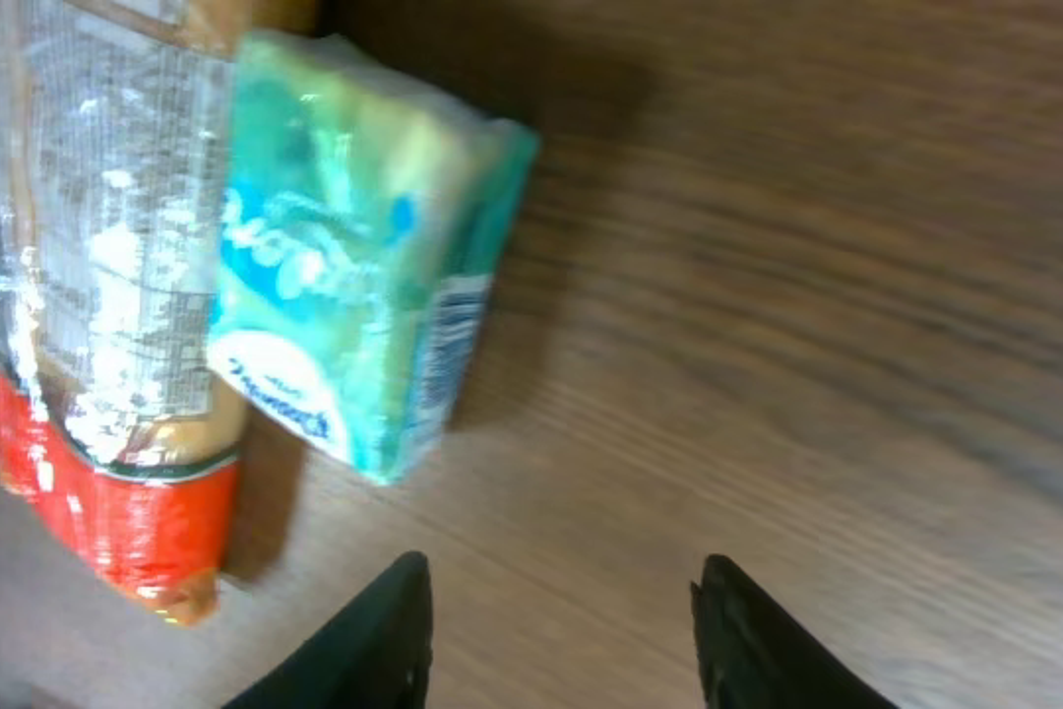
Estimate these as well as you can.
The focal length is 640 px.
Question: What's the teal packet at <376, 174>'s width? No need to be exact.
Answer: Probably around 5 centimeters.

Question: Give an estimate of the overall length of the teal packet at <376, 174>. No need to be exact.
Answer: My estimate is 7 centimeters.

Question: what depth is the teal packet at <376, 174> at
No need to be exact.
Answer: Depth: 11 centimeters.

